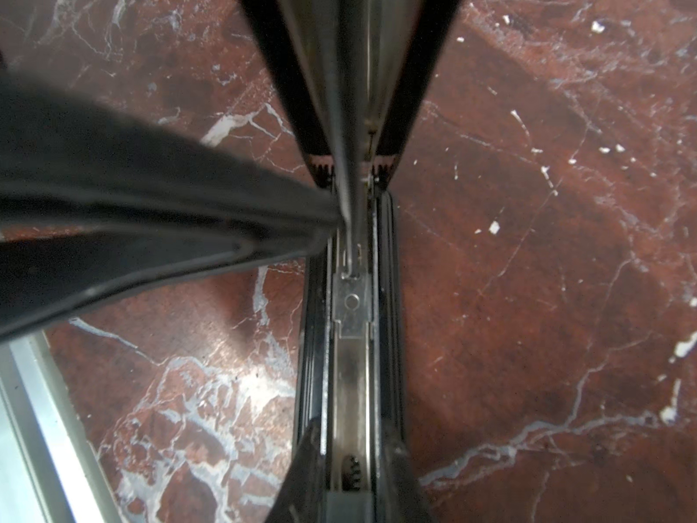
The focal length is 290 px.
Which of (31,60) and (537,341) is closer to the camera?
(537,341)

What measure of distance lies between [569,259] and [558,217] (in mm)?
17

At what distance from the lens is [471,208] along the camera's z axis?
0.419 feet

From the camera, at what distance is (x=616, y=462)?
99 mm

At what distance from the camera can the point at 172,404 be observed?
118 mm

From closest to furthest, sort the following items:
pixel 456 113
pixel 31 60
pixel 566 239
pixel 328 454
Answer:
1. pixel 328 454
2. pixel 566 239
3. pixel 456 113
4. pixel 31 60

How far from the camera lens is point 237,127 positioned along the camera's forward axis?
0.500 feet

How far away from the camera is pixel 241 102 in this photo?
157 millimetres

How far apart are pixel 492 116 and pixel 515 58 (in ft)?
0.111

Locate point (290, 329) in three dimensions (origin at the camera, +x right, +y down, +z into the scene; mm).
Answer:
(-24, 26, 121)

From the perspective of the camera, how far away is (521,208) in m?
0.125

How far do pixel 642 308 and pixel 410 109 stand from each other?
0.117 meters

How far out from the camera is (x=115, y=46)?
7.04 inches

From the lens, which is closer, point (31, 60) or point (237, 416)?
point (237, 416)

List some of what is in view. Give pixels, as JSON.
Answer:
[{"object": "black stapler", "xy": [352, 344]}]

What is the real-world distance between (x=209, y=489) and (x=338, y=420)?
6.7cm

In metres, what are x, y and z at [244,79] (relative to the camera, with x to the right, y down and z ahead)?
(-0.057, -0.093, 0.161)

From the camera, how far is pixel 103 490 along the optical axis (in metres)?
0.112
